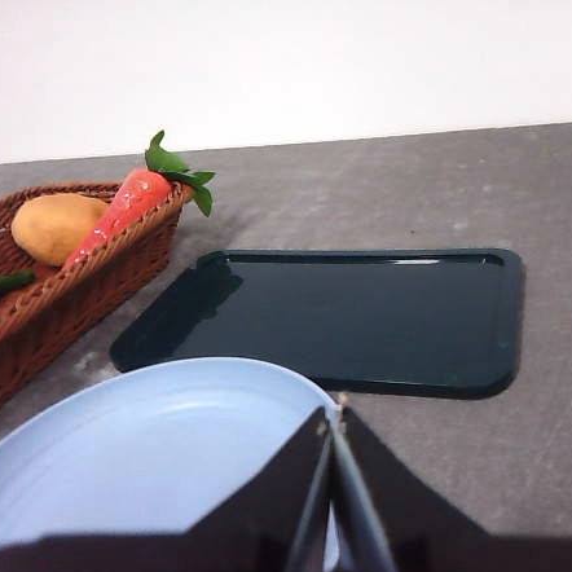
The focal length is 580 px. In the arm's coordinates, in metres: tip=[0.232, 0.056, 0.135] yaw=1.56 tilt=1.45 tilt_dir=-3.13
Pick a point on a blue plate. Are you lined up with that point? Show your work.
Blue plate: pixel (130, 467)
Going straight down, the gripper lands: below the image
Error right in the image ≈ -0.119 m
Error up in the image ≈ 0.131 m
Image right, in the arm's axes = (cos(yaw), sin(yaw)) = (cos(1.56), sin(1.56)) = (0.011, 1.000)
Image up, in the arm's axes = (-sin(yaw), cos(yaw)) = (-1.000, 0.011)
Move = error right × image right + error up × image up = -0.119 × (0.011, 1.000) + 0.131 × (-1.000, 0.011) = (-0.132, -0.118) m
New position = tip + move = (0.232, 0.056) + (-0.132, -0.118) = (0.100, -0.062) m
Length of the move = √((-0.132)² + (-0.118)²) = 0.177 m
Lined up (within 0.02 m)? 0.177 ≥ 0.02, so no
